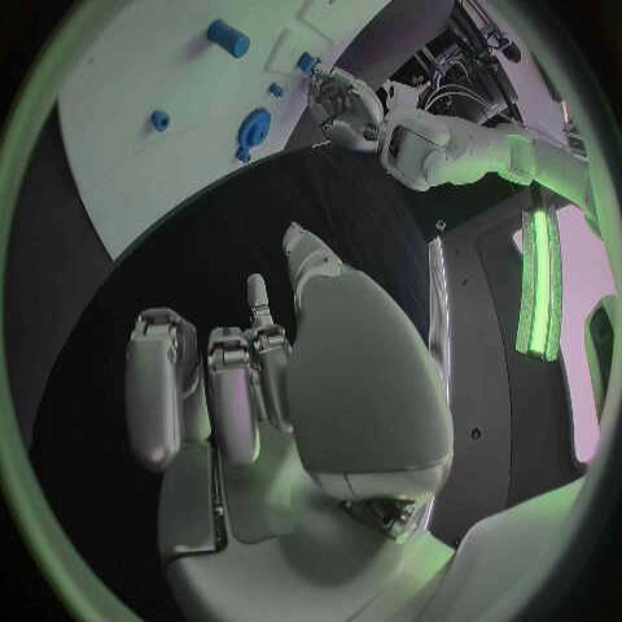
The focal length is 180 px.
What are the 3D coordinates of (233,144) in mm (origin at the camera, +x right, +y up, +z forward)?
(-111, 205, 207)

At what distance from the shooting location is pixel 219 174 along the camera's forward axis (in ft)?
0.77

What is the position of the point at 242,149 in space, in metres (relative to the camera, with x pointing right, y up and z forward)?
(-0.101, 0.204, 0.220)

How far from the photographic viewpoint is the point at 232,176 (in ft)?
0.90

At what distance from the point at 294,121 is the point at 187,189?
0.25 metres

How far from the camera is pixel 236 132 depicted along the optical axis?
190 millimetres

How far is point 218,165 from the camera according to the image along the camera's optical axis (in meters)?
0.21

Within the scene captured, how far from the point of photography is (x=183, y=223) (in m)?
0.22

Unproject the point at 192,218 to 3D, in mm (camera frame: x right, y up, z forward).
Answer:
(-185, 120, 231)

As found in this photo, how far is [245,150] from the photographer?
0.735 ft

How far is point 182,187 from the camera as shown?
18.0cm

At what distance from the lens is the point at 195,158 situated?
0.16 metres

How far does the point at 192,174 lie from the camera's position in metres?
0.18
